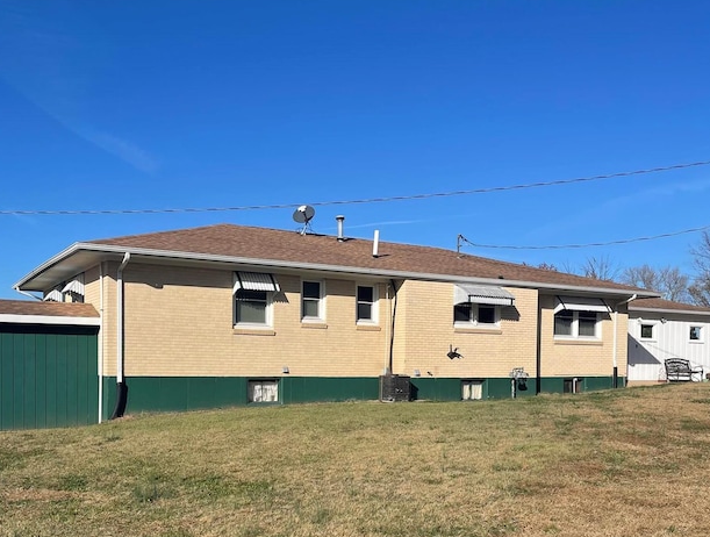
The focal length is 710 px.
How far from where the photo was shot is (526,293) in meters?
18.9

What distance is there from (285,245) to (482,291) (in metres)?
5.03

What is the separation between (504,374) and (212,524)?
528 inches

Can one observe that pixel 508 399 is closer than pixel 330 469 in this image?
No

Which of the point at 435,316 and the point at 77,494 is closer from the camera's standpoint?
the point at 77,494

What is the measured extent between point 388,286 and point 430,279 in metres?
1.04

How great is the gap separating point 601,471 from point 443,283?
1003cm

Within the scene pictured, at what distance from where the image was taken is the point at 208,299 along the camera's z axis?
15202 millimetres

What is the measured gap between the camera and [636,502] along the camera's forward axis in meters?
6.58

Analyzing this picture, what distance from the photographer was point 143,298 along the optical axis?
1446 centimetres

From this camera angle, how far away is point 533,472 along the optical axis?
25.8 ft

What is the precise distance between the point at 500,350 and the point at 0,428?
1162 centimetres

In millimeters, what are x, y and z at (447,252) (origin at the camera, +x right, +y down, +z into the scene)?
(2883, -484, 22095)

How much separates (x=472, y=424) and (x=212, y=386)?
6.16m

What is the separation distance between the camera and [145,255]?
46.1ft

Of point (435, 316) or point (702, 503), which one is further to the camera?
point (435, 316)

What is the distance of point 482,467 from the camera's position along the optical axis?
26.9 ft

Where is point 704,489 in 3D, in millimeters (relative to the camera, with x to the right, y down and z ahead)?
(3430, 2171, 6971)

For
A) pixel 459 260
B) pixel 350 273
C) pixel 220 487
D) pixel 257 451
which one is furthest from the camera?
pixel 459 260

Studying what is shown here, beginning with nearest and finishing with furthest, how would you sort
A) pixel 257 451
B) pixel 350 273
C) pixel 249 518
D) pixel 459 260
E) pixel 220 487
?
pixel 249 518 < pixel 220 487 < pixel 257 451 < pixel 350 273 < pixel 459 260

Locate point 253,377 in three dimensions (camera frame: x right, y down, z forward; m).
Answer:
(-2.22, 2.39, 15.67)

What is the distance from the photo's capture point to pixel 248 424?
11688mm

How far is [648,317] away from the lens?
24.3 m
